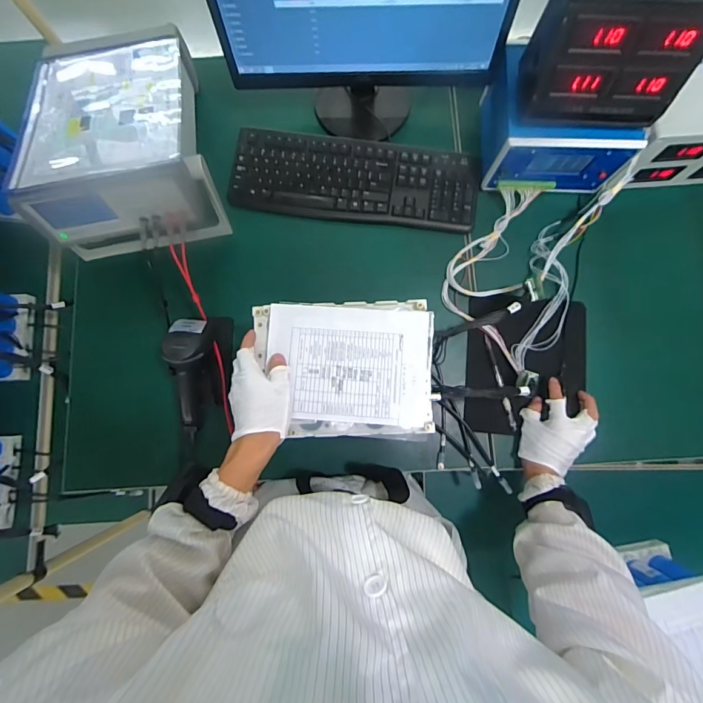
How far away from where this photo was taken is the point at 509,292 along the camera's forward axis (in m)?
0.701

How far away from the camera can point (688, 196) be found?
0.700 metres

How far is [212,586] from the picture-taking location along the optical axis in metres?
0.424

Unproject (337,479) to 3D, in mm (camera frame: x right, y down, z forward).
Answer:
(-20, 184, 602)

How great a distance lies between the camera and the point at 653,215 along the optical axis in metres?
0.736

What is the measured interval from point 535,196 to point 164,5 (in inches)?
94.74

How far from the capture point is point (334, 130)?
0.749m

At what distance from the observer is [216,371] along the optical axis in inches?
26.54

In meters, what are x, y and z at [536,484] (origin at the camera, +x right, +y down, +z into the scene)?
(0.267, 0.192, 0.604)

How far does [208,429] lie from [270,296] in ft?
0.831

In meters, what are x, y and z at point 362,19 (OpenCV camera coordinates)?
(0.017, -0.491, 0.586)

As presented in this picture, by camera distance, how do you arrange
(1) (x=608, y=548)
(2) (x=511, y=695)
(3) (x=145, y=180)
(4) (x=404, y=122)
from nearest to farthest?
(2) (x=511, y=695) → (1) (x=608, y=548) → (3) (x=145, y=180) → (4) (x=404, y=122)

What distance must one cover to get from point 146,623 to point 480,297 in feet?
2.031

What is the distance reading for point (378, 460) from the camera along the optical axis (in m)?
0.696

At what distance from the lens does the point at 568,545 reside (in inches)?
20.29

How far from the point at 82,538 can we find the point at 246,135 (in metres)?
0.916

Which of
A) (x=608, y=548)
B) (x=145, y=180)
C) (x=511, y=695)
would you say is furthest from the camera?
(x=145, y=180)

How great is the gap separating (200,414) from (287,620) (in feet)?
1.374

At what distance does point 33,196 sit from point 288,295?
38.7 centimetres

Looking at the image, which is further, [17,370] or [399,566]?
[17,370]

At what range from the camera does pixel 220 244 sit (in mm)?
713

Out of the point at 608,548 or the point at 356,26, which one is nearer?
the point at 608,548

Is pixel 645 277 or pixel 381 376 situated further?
pixel 645 277
